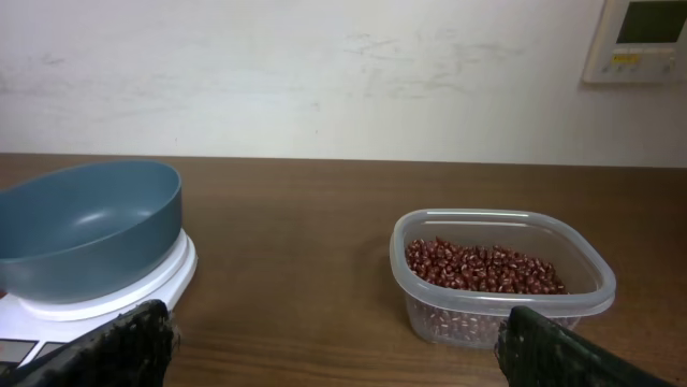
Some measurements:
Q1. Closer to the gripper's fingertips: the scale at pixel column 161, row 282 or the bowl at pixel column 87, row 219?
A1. the scale

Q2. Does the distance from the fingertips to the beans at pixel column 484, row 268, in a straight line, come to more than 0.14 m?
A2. yes

